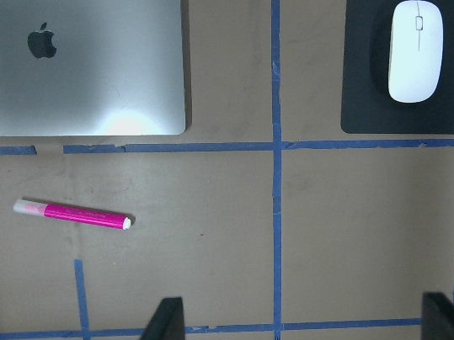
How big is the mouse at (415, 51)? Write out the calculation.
Physical span ~ 11.1 cm
Edges: (413, 102), (419, 0)
Span in pixels = sqrt((419 - 413)**2 + (102 - 0)**2) = 102 px
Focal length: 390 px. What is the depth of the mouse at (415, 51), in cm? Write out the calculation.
Depth = focal length * physical span / span in pixels = 390 * 11.1 / 102 = 42.4 cm
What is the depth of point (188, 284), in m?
0.489
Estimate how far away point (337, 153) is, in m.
0.467
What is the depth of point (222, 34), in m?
0.433
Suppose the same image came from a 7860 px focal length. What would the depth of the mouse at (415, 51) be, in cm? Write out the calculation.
Depth = focal length * physical span / span in pixels = 7860 * 11.1 / 102 = 855.4 cm
